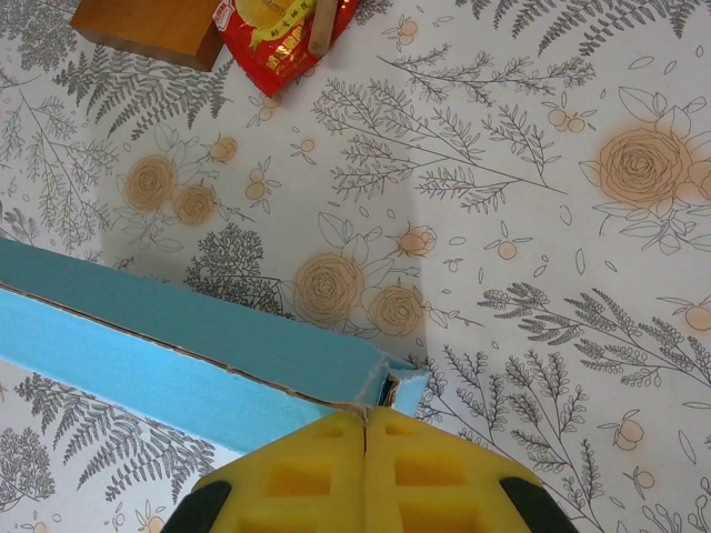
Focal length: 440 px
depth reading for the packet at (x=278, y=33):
26 centimetres
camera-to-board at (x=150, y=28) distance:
29 centimetres
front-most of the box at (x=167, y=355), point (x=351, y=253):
the box at (x=167, y=355)
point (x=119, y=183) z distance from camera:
30 centimetres
